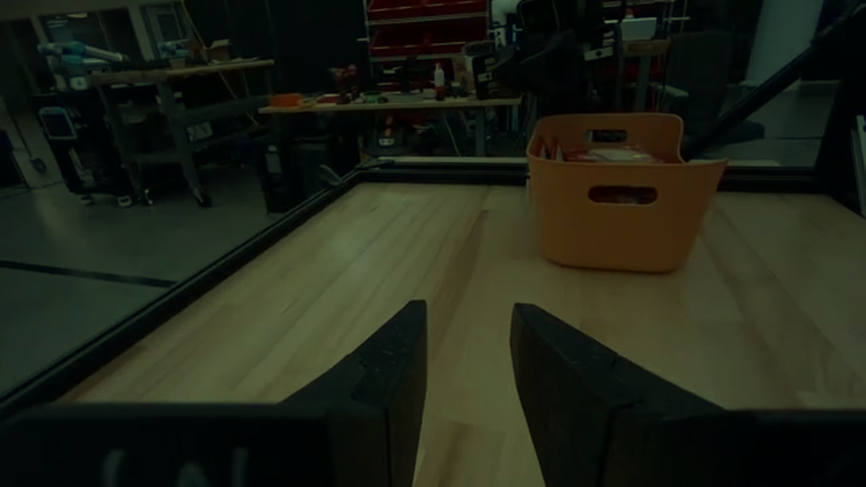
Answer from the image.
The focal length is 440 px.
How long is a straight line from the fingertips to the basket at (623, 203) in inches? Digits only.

14.1

